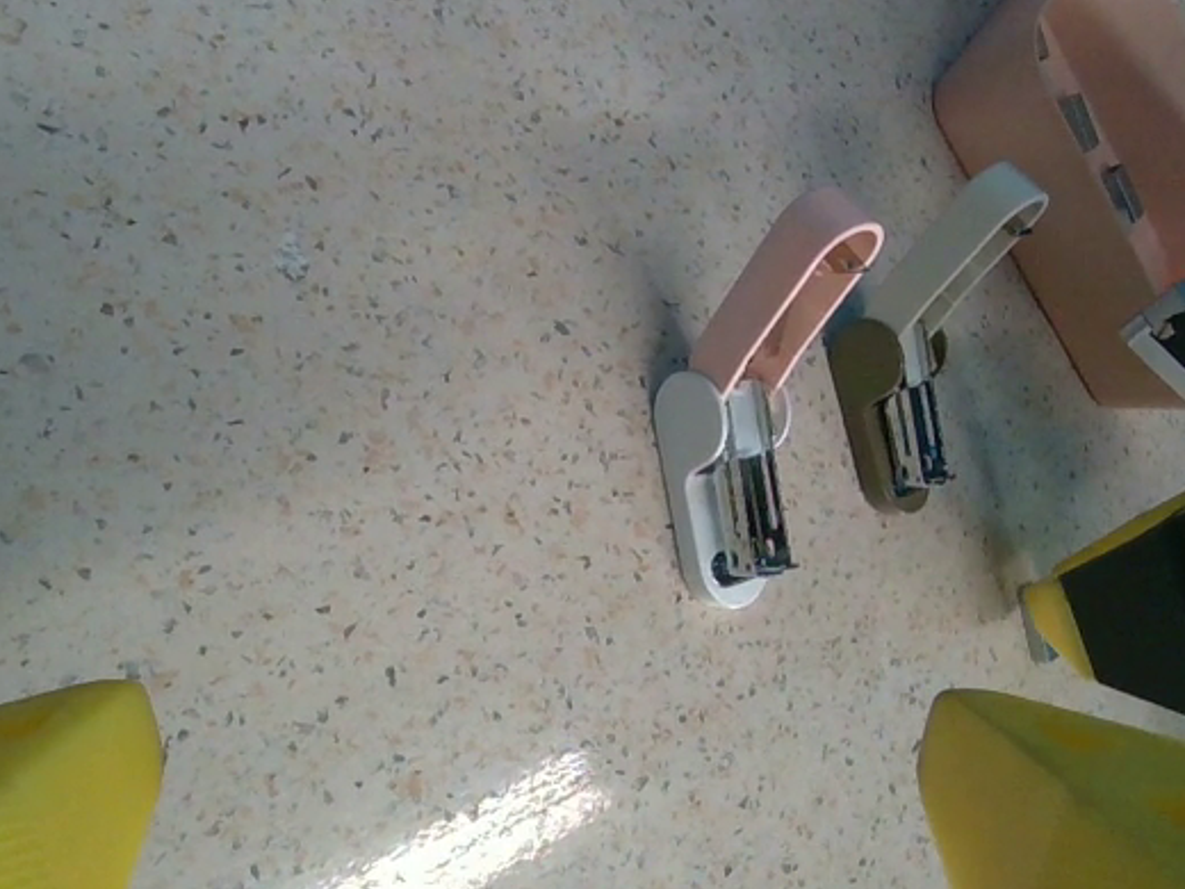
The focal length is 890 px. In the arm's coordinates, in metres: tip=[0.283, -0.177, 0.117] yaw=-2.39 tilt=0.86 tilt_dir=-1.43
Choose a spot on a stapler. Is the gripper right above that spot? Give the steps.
Stapler: at (718, 434)
Going straight down, the gripper lands at: (248, 661)
Gap right in the picture: about 0.110 m
Gap up in the picture: about 0.055 m
Picture right, in the arm's axes = (cos(yaw), sin(yaw)) = (cos(-2.39), sin(-2.39)) = (-0.731, -0.683)
Picture up, in the arm's axes = (-sin(yaw), cos(yaw)) = (0.683, -0.731)
Move = gap right * picture right + gap up * picture up = 0.110 * (-0.731, -0.683) + 0.055 * (0.683, -0.731) = (-0.043, -0.115) m
Target = tip + move = (0.283, -0.177) + (-0.043, -0.115) = (0.240, -0.292) m
Length of the move = sqrt((-0.043)^2 + (-0.115)^2) = 0.123 m
Lined up (within 0.02 m)? 0.123 >= 0.02, so no
